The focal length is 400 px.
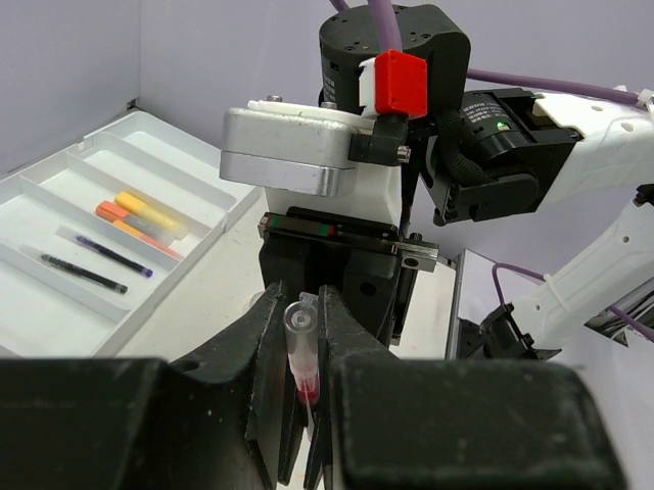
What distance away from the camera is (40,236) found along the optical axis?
0.529 m

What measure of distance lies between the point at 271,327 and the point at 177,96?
826 mm

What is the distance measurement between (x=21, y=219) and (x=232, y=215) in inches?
11.20

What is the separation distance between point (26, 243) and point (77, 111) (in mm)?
300

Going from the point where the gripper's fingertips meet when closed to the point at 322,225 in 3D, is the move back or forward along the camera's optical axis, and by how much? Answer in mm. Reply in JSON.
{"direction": "forward", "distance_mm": 25}

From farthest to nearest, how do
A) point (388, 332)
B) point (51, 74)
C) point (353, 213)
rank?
point (51, 74) → point (388, 332) → point (353, 213)

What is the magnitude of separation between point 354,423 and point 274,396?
6.9cm

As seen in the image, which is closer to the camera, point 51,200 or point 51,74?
point 51,200

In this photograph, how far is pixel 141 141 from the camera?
73.0 cm

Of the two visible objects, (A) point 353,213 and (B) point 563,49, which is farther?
(B) point 563,49

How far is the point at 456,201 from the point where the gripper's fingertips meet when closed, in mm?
129

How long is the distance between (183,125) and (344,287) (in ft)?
2.593

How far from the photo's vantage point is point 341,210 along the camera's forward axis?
17.3 centimetres

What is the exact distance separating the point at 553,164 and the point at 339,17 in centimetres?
15.3

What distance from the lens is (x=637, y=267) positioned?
1.291ft

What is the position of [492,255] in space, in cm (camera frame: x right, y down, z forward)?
(34.8, 1.4, 80.6)

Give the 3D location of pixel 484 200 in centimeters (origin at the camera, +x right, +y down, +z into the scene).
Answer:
(9.7, -2.8, 23.5)

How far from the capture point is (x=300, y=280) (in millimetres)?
170

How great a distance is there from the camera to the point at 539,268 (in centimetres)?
79.0

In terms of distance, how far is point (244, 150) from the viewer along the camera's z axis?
0.415 feet

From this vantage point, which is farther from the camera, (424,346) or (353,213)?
(424,346)

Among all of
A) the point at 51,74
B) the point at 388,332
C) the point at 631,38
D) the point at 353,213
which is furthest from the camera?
the point at 51,74

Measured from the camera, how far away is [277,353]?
0.340ft

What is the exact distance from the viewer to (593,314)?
0.447m

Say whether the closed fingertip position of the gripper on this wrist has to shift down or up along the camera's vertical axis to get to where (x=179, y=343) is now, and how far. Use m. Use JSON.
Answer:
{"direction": "down", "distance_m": 0.100}

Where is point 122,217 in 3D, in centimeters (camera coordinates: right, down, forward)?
(-28.4, -4.4, 57.4)

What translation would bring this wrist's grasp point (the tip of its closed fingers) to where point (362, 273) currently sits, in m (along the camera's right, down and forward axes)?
(0.022, -0.007, 0.009)
